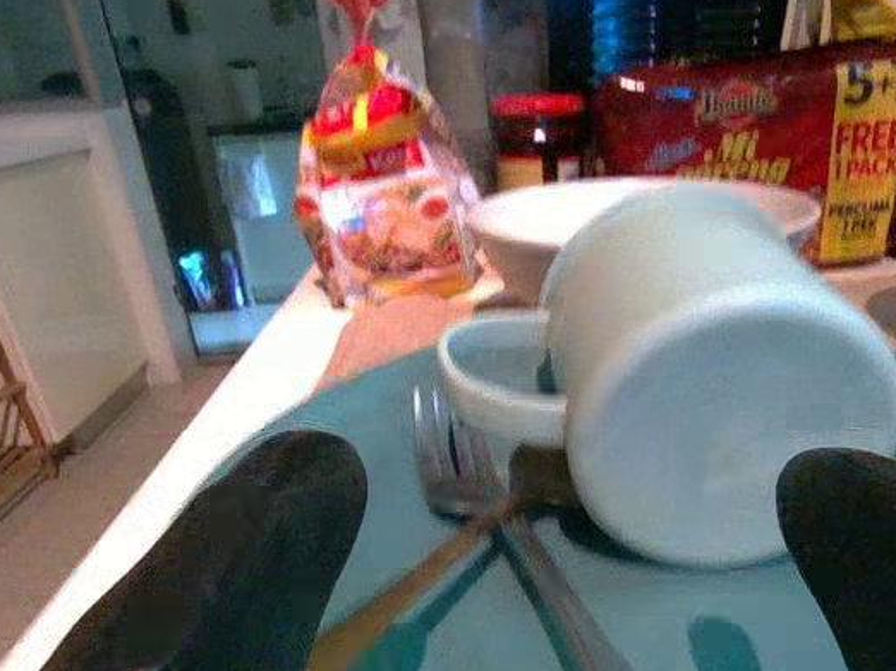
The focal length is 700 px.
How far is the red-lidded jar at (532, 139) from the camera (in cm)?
45.6
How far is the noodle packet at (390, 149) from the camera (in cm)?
39.9
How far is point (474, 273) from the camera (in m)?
0.43
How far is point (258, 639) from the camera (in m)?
0.07
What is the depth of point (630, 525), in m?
0.17
